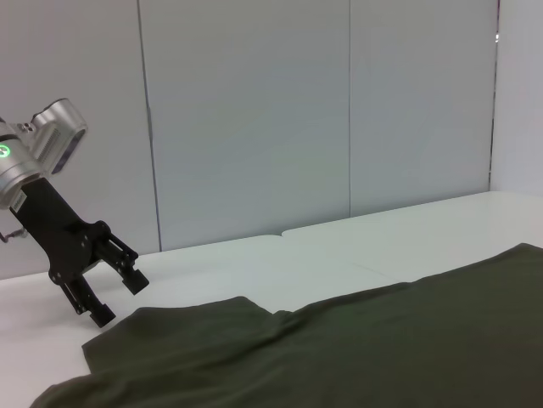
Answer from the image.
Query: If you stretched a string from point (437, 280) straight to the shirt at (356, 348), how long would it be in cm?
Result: 21.3
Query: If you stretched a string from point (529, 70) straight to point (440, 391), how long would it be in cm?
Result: 88.3
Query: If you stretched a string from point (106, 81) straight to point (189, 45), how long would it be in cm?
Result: 13.7
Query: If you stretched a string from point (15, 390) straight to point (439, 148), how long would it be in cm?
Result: 91.1
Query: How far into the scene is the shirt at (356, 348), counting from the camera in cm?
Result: 45.4
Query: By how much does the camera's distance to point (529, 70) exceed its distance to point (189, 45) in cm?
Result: 27.5
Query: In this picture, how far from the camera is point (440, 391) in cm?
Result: 38.6
